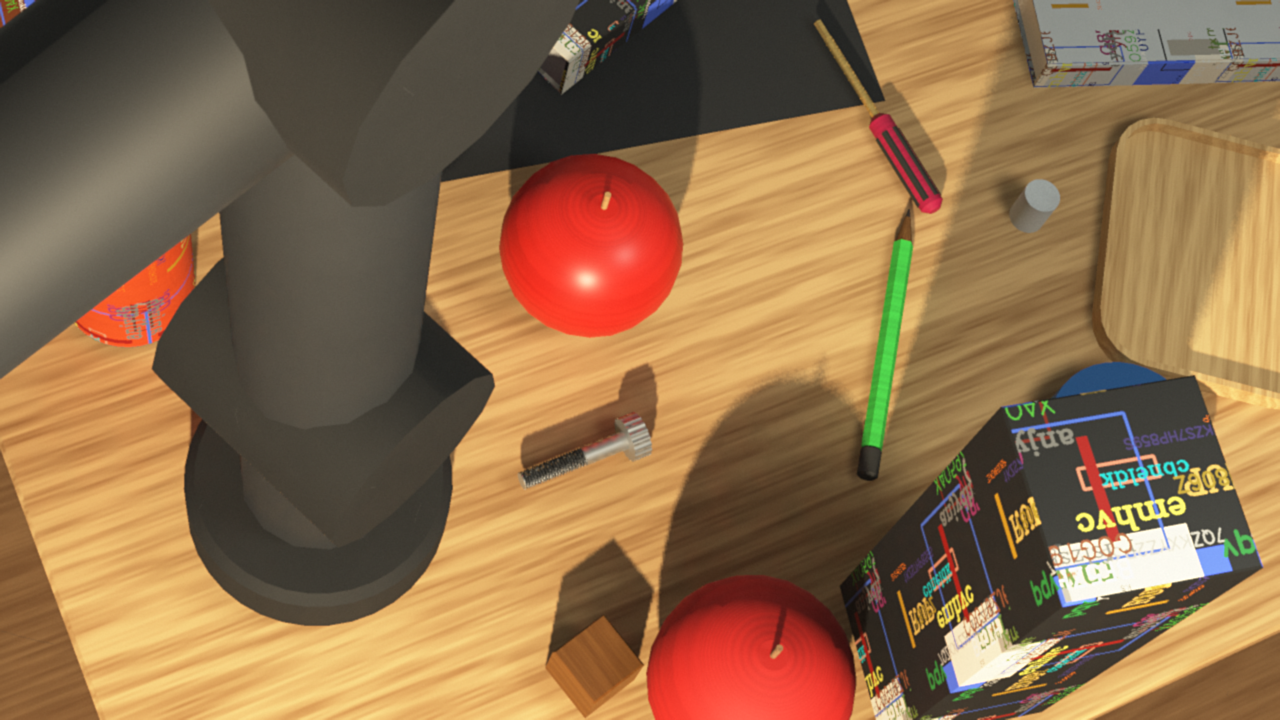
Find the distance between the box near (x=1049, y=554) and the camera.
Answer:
0.612 m from the camera.
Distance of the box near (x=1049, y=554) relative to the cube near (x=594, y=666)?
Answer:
~0.211 m
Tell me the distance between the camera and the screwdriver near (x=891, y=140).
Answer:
Close to 0.888 m.
